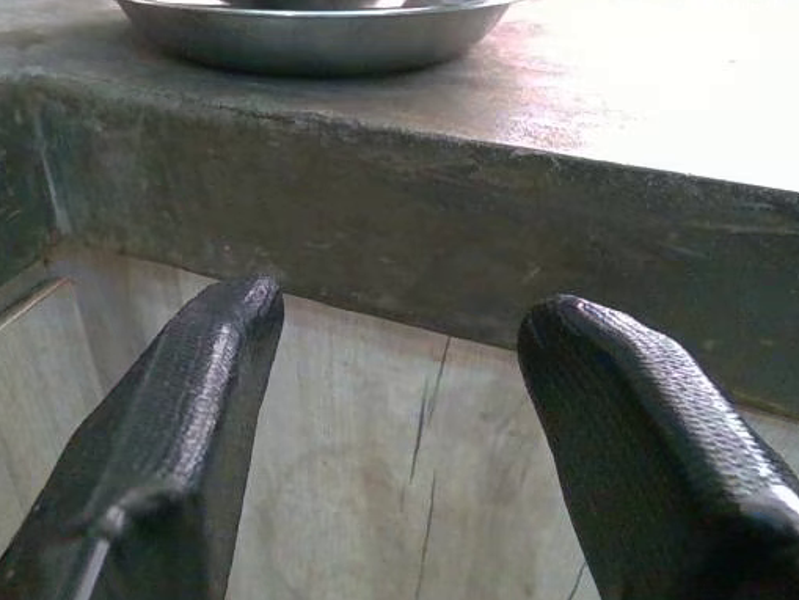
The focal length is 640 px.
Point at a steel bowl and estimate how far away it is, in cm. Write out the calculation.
Location: (401, 40)
Endpoints: (127, 15), (501, 17)
Size in the image = sqrt((501 - 127)^2 + (17 - 15)^2) = 374 px
True size ≈ 14.3 cm
Depth = focal length * true size / size in the image = 640 * 14.3 / 374 = 24.5 cm
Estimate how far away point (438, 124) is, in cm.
20.2
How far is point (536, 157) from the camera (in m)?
0.186
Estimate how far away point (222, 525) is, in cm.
6.7
